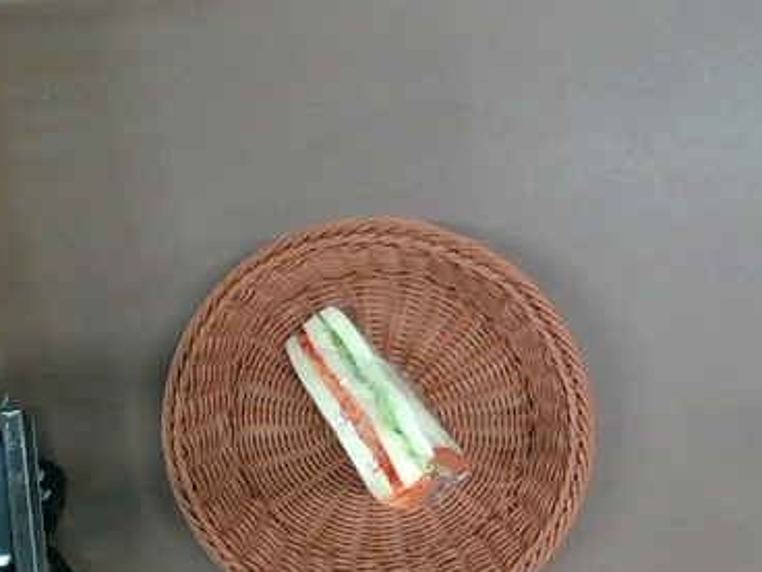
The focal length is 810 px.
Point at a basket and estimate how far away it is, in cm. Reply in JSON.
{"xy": [510, 531], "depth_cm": 58.0}
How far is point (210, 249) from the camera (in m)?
0.579
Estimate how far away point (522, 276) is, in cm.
51.9
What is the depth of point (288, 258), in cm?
52.1
